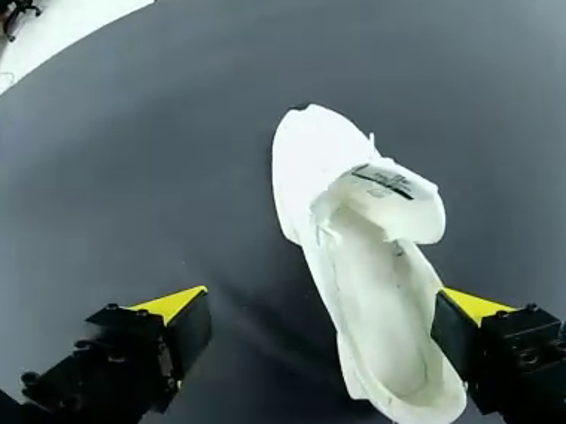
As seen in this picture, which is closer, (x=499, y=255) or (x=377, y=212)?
(x=377, y=212)

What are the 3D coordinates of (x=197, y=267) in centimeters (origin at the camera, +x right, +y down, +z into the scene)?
(-8.6, 5.6, 30.3)

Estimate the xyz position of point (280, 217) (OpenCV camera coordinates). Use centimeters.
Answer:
(-0.2, 0.6, 30.1)

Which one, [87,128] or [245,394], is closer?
[245,394]

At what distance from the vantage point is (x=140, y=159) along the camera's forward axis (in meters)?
0.341

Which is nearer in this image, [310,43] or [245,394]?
[245,394]

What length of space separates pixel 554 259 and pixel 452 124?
20.3 centimetres

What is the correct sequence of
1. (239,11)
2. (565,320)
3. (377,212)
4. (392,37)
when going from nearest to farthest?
1. (377,212)
2. (565,320)
3. (392,37)
4. (239,11)

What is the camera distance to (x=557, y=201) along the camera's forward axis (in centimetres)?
26.7

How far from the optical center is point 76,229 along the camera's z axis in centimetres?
33.1

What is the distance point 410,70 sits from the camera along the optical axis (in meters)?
0.330

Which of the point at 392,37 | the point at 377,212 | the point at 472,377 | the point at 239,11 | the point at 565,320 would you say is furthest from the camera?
the point at 239,11

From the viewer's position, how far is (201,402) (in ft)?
0.885

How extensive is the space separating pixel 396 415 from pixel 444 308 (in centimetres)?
12.5

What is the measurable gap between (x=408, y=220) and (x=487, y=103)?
274mm

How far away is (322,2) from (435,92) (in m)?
0.213

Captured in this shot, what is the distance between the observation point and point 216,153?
0.330m

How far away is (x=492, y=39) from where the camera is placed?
0.332 m

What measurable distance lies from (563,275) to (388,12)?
419 mm

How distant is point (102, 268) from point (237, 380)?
7.51 inches

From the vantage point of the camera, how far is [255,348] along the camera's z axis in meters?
0.278

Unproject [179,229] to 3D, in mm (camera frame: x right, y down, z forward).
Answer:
(-107, 20, 315)

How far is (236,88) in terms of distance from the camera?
34.9cm
